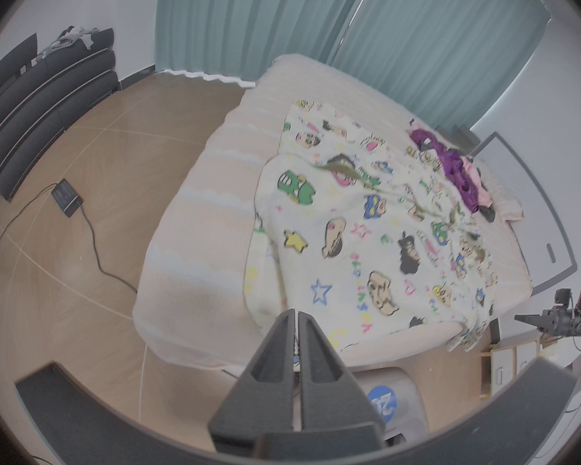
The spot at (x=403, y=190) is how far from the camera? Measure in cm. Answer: 28.1cm
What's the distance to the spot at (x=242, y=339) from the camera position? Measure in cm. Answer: 12.8cm
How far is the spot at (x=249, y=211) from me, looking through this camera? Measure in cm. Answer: 17.8cm
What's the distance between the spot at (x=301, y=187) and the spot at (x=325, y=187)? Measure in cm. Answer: 3.4cm
